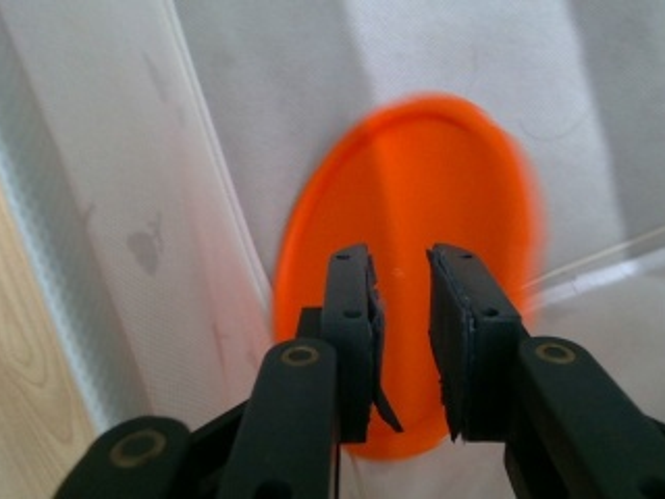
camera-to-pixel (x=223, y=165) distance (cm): 24.7
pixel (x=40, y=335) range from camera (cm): 26.1
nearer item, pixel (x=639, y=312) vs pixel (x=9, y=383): pixel (x=639, y=312)
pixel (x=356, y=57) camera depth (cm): 24.2
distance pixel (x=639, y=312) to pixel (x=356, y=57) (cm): 20.3
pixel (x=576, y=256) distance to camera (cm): 26.1
